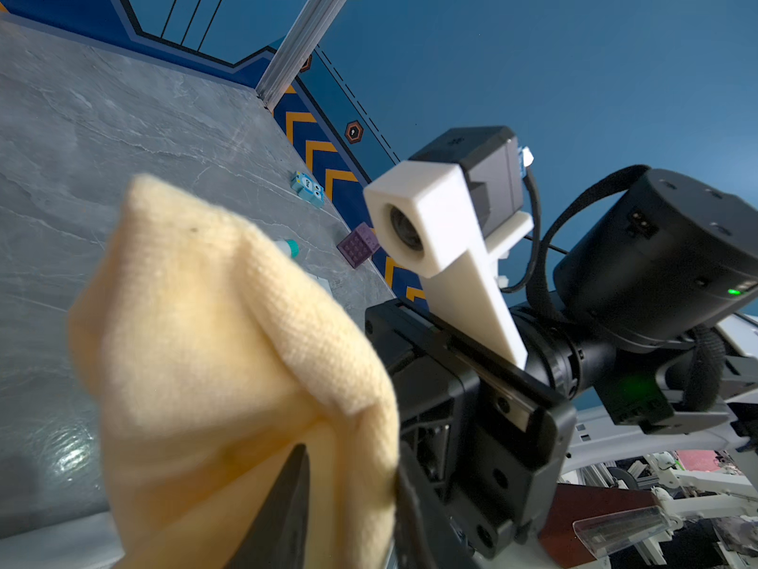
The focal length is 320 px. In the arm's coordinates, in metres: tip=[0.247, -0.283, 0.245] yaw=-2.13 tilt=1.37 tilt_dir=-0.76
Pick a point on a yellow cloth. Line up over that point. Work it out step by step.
Yellow cloth: at (180, 334)
Going straight down, the gripper lands at: (112, 562)
Gap right in the picture ≈ -0.057 m, ignoring height (the point only appears right of the landing spot because of the viewpoint)
Gap up in the picture ≈ 0.014 m
Picture right, in the arm's axes = (cos(yaw), sin(yaw)) = (cos(-2.13), sin(-2.13)) = (-0.531, -0.848)
Picture up, in the arm's axes = (-sin(yaw), cos(yaw)) = (0.848, -0.531)
Move = gap right × picture right + gap up × picture up = -0.057 × (-0.531, -0.848) + 0.014 × (0.848, -0.531) = (0.042, 0.041) m
New position = tip + move = (0.247, -0.283) + (0.042, 0.041) = (0.289, -0.242) m
Distance to move = √(0.042² + 0.041²) = 0.059 m
Lined up before moving (within 0.02 m)? 0.059 ≥ 0.02, so no
